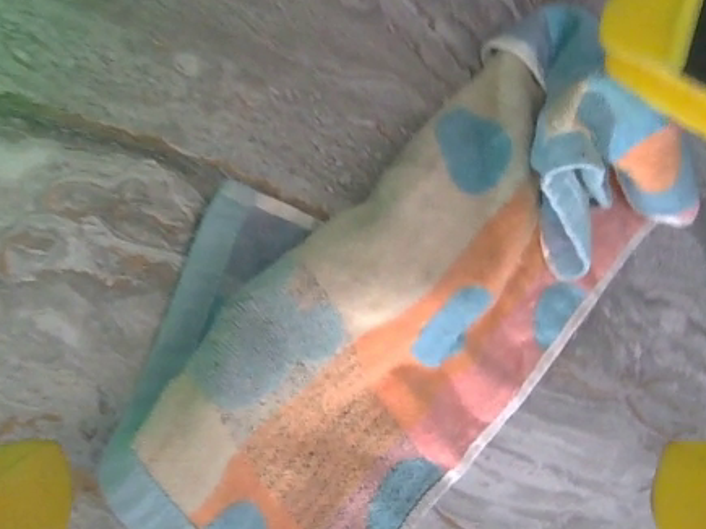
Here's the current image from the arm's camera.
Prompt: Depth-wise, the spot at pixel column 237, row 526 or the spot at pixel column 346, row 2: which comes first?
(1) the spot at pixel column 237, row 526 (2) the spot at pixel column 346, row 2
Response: 1

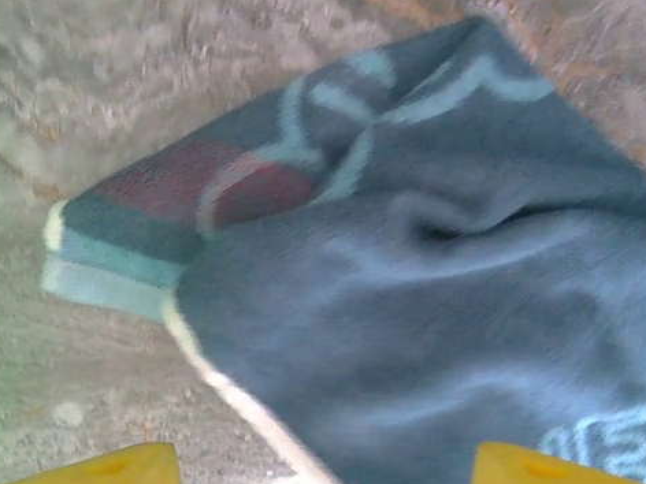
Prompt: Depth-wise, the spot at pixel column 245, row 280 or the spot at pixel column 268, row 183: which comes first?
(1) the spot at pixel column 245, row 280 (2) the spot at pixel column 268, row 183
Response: 1

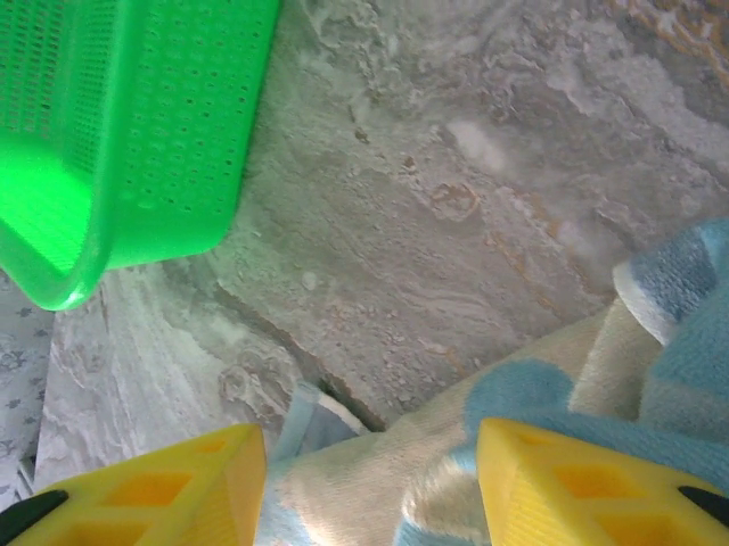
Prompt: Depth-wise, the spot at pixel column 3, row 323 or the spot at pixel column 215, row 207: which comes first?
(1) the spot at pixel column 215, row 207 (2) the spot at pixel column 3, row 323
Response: 1

